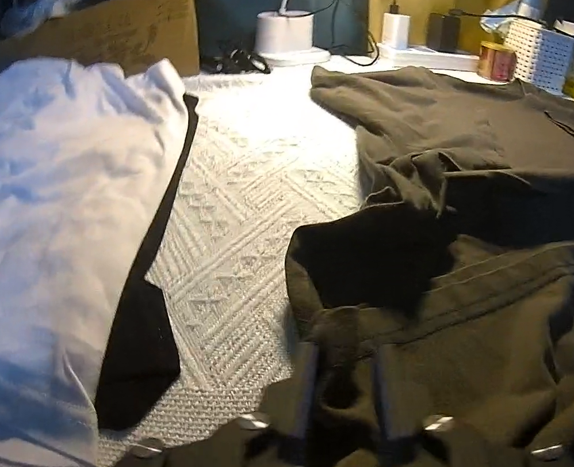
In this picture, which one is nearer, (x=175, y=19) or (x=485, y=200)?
(x=485, y=200)

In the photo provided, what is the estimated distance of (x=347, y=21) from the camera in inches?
20.04

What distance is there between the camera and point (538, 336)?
4.71 inches

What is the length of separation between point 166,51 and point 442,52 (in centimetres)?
42.6

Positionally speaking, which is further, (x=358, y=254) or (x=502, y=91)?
(x=502, y=91)

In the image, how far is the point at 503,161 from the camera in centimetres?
24.0

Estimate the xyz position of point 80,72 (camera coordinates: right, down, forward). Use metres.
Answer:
(-0.217, -0.165, 0.291)

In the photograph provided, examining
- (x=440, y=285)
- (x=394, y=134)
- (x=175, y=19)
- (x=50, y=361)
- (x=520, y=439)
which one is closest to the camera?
(x=520, y=439)

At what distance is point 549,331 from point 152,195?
0.224m

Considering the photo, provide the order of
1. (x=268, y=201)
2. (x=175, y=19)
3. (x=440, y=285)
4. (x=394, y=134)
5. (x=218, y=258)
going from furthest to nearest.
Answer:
(x=175, y=19)
(x=394, y=134)
(x=268, y=201)
(x=218, y=258)
(x=440, y=285)

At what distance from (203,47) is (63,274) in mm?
488

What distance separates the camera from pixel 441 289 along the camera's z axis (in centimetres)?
14.9

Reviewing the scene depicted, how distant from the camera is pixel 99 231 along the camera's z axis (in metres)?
0.167

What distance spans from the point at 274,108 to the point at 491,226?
23.0 cm

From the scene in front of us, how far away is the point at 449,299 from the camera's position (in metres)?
0.145

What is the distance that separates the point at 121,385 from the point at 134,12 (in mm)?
398

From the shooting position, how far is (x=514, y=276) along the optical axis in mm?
149

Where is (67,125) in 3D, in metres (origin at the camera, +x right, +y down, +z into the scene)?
(-0.188, -0.093, 0.247)

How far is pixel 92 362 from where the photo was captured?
0.118 meters

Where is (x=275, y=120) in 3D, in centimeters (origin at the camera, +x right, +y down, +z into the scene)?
(-1.3, -10.1, 30.6)

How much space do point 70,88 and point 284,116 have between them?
215 millimetres

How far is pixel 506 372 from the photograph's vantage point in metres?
0.112

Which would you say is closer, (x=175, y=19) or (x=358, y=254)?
(x=358, y=254)
